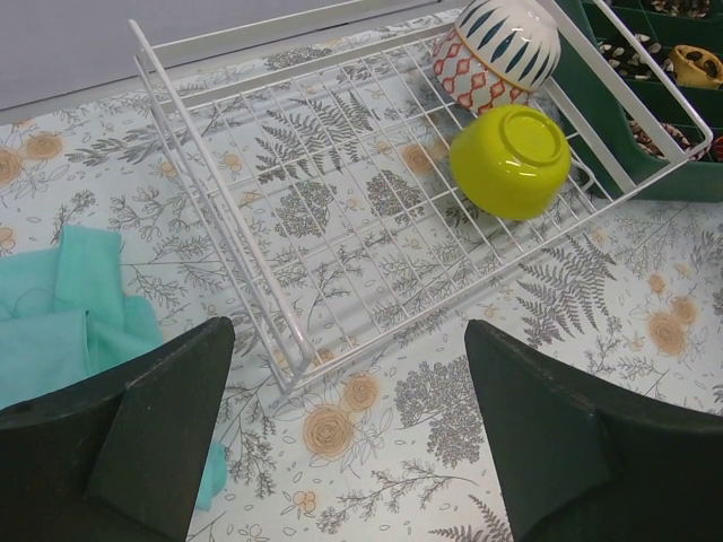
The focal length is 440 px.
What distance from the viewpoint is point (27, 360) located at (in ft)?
0.92

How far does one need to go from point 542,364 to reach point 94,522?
0.10m

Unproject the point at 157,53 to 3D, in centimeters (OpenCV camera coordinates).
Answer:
(-14.1, -16.0, 31.7)

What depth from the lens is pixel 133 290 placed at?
14.07 inches

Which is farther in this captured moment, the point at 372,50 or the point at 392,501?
the point at 372,50

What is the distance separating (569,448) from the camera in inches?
3.16

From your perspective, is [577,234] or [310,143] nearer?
[310,143]

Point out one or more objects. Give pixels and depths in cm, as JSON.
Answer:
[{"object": "patterned bowl", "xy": [497, 51], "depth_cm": 40.7}, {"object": "dark green compartment tray", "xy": [593, 79], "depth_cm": 44.4}, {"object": "teal cloth", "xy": [57, 306], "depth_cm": 31.3}, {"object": "dish rack", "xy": [340, 216], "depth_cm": 42.4}]

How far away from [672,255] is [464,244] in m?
0.26

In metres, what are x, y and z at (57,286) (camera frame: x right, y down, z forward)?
(-0.213, 0.008, 0.316)

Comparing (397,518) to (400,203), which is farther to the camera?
(400,203)

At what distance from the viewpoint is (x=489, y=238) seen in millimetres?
452

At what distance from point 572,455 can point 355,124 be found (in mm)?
435

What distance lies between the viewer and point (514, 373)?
107 millimetres

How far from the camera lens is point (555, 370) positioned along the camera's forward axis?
0.322 feet

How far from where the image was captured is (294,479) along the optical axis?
332 mm

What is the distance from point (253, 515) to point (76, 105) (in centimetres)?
39.4

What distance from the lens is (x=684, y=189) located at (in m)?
0.49
